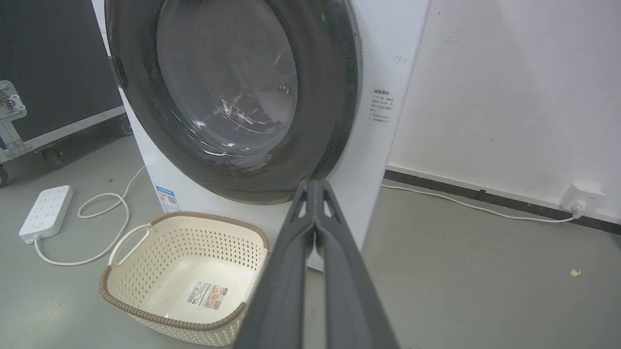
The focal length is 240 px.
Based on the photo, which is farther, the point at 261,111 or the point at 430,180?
the point at 430,180

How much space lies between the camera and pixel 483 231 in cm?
78.5

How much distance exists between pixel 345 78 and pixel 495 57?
0.670 metres

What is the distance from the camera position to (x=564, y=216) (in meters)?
0.815

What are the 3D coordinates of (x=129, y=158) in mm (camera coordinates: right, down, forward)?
(-818, -63, 1071)

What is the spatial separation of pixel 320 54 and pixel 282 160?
7.20 inches

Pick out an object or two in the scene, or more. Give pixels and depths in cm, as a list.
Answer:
- door (228,92): 48.0 cm

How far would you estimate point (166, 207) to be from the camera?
72.6 centimetres

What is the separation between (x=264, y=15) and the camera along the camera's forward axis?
36.2 cm

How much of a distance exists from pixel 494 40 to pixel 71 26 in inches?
57.43

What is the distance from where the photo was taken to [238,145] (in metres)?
0.514

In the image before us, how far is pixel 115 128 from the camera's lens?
123.5cm

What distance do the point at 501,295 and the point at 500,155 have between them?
0.460 meters

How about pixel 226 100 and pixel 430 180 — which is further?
pixel 430 180

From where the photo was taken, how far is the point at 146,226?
1.774ft

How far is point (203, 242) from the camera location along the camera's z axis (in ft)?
2.048

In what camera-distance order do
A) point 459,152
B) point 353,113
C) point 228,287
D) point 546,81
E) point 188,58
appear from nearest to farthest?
point 353,113 → point 188,58 → point 228,287 → point 546,81 → point 459,152

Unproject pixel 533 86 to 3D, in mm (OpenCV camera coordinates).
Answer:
(676, -257, 673)
